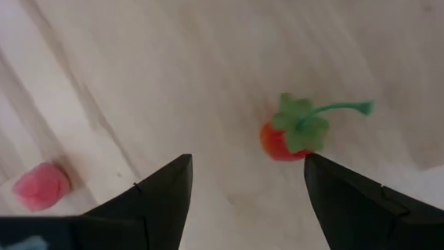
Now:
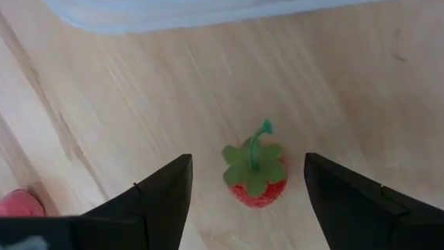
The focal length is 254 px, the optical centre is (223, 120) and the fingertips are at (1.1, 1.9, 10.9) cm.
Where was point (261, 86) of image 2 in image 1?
[289, 47]
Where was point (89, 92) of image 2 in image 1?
[114, 61]
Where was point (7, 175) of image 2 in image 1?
[31, 149]
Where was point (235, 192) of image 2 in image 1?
[267, 149]
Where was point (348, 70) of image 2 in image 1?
[376, 28]
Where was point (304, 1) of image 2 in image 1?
out of view
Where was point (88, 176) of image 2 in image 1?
[113, 146]
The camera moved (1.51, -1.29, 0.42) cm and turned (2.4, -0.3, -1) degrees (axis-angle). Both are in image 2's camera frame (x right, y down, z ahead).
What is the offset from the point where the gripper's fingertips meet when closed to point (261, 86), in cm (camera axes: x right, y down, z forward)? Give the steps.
Match in image 1: (289, 47)
Lens distortion: small
Corrected for the turn = (289, 47) rotated by (-2.4, 0.3, 1) degrees = (291, 59)
Parallax in x = 291 - 261 = 30 px
Pixels from centre = 291 - 223 = 68 px
Depth = (focal length × move right - pixels from centre × move ahead) / parallax = (254 × 1.51 - 68 × 0.42) / 30 = (383.54 - 28.56) / 30 = 354.98 / 30 = 11.8 cm
Right of the camera = (x - centre x) × depth / focal length = (261 - 223) × 11.8 / 254 = 1.8 cm
Down from the camera = (y - centre y) × depth / focal length = (86 - 120) × 11.8 / 254 = -1.6 cm
From the fingertips = (right, down, depth) - fingertips = (1.8, -1.6, 11.8) - (1.1, 1.9, 10.9) = (0.7, -3.5, 0.9) cm
Is that point where the fingertips would close? no
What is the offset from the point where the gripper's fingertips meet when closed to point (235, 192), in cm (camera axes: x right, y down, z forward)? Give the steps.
Match in image 1: (267, 149)
Lens distortion: small
Corrected for the turn = (267, 149) rotated by (-2.4, 0.3, 1) degrees = (268, 161)
Parallax in x = 268 - 235 = 33 px
Pixels from centre = 268 - 223 = 45 px
Depth = (focal length × move right - pixels from centre × move ahead) / parallax = (254 × 1.51 - 45 × 0.42) / 33 = (383.54 - 18.9) / 33 = 364.64 / 33 = 11.0 cm
Right of the camera = (x - centre x) × depth / focal length = (235 - 223) × 11.0 / 254 = 0.5 cm
Down from the camera = (y - centre y) × depth / focal length = (192 - 120) × 11.0 / 254 = 3.1 cm
From the fingertips = (right, down, depth) - fingertips = (0.5, 3.1, 11.0) - (1.1, 1.9, 10.9) = (-0.6, 1.2, 0.1) cm
Is that point where the fingertips would close? maybe
